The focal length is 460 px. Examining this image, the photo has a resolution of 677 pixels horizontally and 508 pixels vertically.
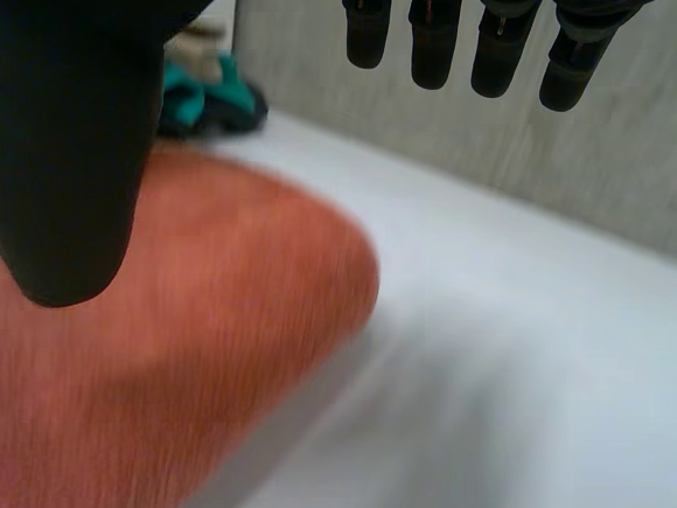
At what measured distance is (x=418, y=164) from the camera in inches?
27.37

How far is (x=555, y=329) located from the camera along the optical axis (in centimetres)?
31.1

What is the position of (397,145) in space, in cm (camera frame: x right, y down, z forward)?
(9.2, -16.9, 71.5)

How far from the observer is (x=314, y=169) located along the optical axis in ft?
1.82

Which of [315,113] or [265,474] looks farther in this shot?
[315,113]

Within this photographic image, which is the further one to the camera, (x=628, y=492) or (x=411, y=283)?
(x=411, y=283)

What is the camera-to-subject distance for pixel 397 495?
0.585 feet

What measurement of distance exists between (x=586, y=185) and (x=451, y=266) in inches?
11.82

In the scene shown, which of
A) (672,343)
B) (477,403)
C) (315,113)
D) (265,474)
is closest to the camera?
(265,474)

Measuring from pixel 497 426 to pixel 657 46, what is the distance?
1.588 ft

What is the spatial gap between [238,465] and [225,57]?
562 mm

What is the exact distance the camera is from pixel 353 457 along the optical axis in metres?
0.19

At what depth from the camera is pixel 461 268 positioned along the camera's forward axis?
0.37 meters

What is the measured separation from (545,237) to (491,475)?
1.174 ft

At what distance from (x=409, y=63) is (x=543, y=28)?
0.623ft

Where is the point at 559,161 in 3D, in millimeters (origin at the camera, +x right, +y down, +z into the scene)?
(279, -117, 573)

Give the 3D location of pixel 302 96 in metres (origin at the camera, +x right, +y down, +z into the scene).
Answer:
(-0.063, -0.279, 0.812)

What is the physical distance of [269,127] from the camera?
0.71 metres

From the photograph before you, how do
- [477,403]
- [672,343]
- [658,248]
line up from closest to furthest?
[477,403]
[672,343]
[658,248]

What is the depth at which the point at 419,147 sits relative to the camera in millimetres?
693

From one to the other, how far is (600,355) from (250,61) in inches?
31.42

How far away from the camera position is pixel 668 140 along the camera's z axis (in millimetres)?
496
